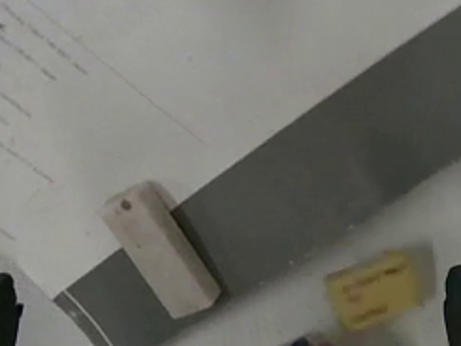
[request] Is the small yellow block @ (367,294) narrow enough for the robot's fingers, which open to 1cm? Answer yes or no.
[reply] No
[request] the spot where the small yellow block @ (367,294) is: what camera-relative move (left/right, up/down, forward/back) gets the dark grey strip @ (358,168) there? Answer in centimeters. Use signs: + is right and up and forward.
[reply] (0.7, -4.9, 2.5)
